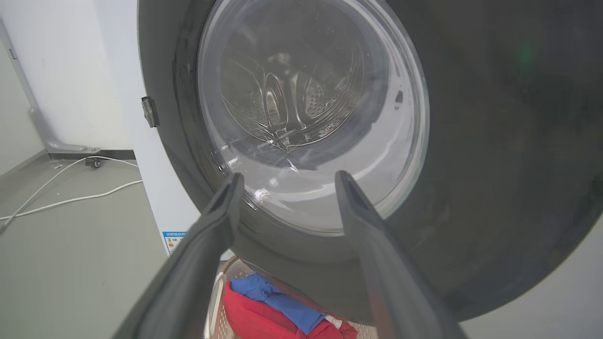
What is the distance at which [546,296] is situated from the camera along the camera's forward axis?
24.15 inches

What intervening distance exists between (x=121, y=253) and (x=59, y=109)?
2.341 ft

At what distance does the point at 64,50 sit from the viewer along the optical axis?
2.619 feet

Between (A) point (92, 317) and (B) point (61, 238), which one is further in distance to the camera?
(B) point (61, 238)

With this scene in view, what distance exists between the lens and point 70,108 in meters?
0.906

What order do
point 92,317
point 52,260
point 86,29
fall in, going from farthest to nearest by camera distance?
1. point 86,29
2. point 52,260
3. point 92,317

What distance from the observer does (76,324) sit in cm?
48.2

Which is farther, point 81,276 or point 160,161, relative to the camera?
point 81,276

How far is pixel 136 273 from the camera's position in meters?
0.599

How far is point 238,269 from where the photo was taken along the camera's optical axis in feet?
1.583

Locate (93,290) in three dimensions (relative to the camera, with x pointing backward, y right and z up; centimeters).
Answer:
(-55.0, -51.0, -31.4)

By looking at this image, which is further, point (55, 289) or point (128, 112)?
point (55, 289)

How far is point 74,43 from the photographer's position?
0.792 metres

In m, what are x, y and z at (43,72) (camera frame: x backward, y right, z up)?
(-0.823, -0.969, 0.348)

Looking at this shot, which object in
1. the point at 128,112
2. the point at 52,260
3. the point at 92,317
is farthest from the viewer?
the point at 52,260

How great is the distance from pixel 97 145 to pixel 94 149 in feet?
0.065

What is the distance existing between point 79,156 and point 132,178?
296 millimetres

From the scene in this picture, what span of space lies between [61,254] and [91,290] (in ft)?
0.608

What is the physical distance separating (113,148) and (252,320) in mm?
1033

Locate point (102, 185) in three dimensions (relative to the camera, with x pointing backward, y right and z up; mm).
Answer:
(-895, -777, -85)

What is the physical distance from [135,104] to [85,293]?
0.513 metres

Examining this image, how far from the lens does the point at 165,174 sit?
0.461 meters

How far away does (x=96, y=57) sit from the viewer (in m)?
0.827
